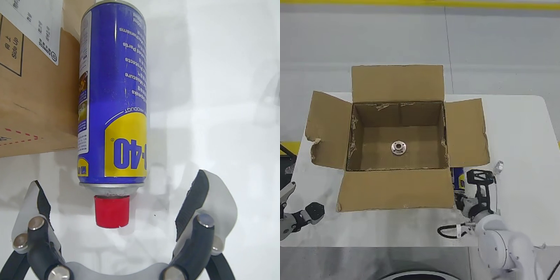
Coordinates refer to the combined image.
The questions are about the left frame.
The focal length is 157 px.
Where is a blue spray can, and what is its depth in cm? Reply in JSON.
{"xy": [112, 105], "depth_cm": 11.8}
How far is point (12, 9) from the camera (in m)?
0.08
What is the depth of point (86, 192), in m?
0.20
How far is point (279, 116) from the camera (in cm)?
14.3
